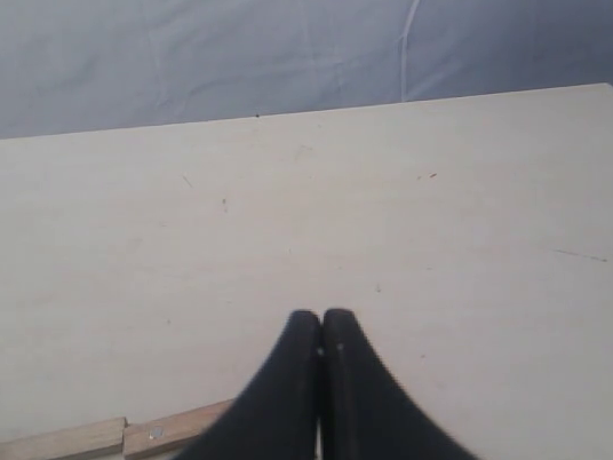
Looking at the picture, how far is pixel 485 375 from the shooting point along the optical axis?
338mm

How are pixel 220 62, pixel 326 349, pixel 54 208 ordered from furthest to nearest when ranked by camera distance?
pixel 220 62, pixel 54 208, pixel 326 349

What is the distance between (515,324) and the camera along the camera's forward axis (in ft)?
1.207

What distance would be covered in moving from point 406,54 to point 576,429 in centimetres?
58.0

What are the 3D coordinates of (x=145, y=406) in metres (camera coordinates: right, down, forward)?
(-0.095, 0.105, 0.347)

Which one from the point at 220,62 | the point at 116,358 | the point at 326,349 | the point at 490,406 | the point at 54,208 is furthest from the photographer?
the point at 220,62

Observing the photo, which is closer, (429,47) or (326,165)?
(326,165)

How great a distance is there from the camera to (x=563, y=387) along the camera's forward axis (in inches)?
12.84

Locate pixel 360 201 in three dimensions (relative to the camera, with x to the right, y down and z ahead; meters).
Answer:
(0.049, -0.025, 0.501)

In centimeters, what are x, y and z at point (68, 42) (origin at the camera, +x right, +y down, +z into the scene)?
(-30.5, -24.0, 72.9)

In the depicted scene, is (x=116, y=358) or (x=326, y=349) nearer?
(x=326, y=349)

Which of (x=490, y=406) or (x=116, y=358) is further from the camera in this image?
(x=116, y=358)

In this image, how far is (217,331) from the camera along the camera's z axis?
0.390 meters

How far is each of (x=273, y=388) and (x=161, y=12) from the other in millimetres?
720

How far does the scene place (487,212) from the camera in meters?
0.470

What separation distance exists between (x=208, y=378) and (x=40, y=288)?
0.174 m

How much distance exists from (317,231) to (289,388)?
387 millimetres

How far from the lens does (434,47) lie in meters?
0.762

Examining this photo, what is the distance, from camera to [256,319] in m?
0.396

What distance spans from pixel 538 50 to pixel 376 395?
2.607 feet

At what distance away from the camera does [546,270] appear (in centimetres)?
40.6

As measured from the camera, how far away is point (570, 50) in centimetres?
76.2
